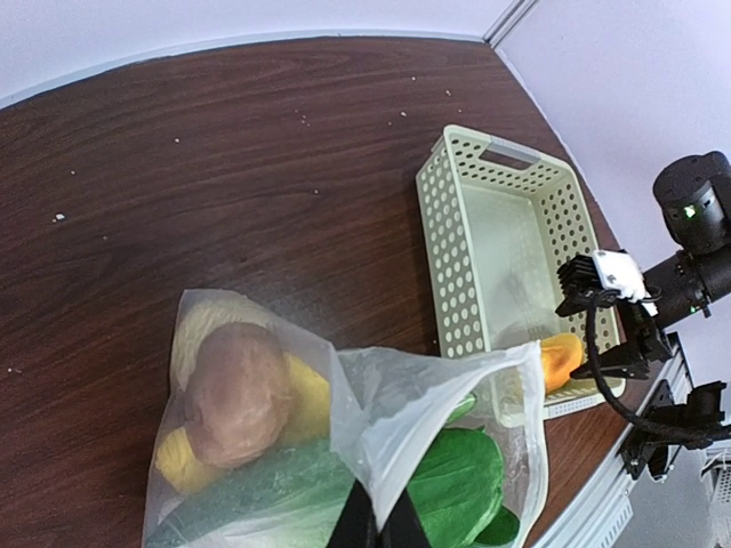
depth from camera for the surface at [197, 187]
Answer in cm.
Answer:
roughly 32.7 centimetres
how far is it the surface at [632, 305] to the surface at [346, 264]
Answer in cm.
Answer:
roughly 26.5 centimetres
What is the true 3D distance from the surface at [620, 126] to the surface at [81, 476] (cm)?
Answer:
roughly 86.9 centimetres
